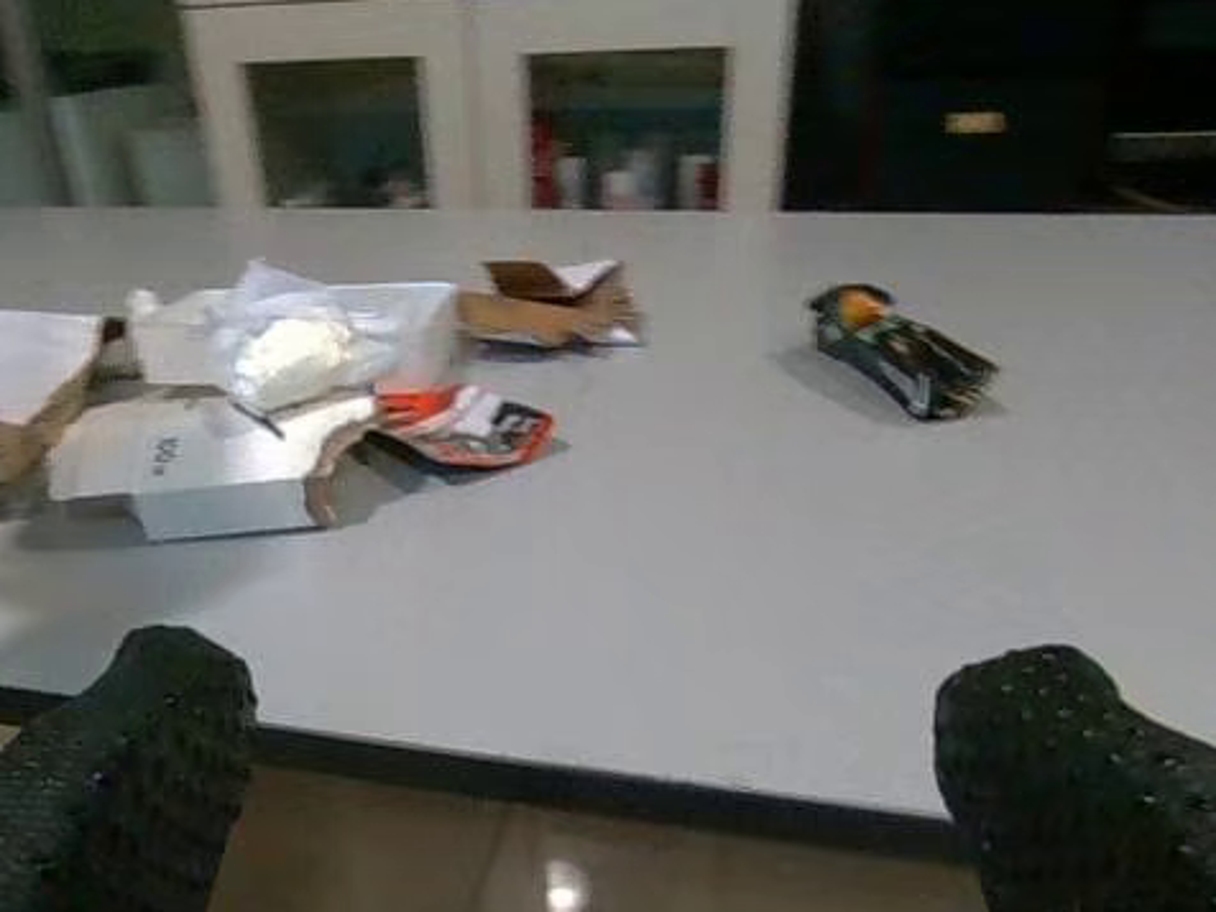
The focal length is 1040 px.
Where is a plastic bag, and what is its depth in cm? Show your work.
Position in the image: (289, 346)
Opposite edges: (209, 311), (361, 385)
Apparent span = √((361 − 209)² + (385 − 311)²) = 169 px
Physical span ≈ 6.9 cm
Distance from the camera = focal length × physical span ÷ apparent span = 1040 × 6.9 ÷ 169 = 42.5 cm
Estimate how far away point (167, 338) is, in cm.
46.1
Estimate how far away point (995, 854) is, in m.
0.091
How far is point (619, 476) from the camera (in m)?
0.418
